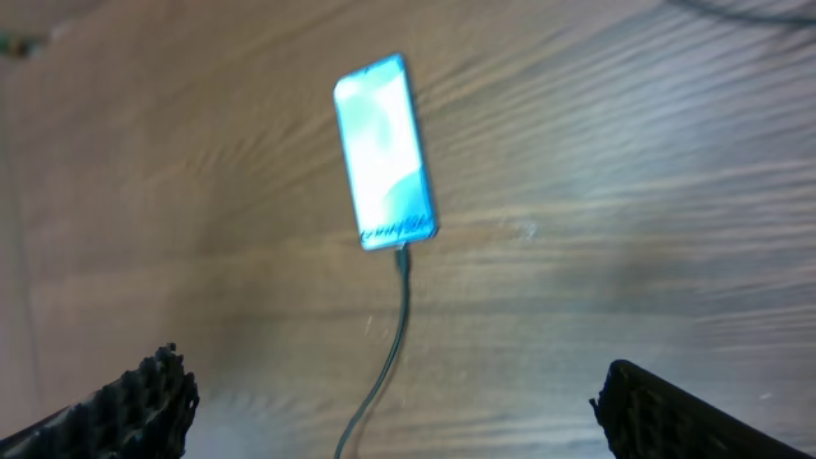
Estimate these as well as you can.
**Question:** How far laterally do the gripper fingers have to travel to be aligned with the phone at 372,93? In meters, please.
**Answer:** Left: 0.029 m.

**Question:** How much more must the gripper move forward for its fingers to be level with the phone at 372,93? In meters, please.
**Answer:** Around 0.301 m.

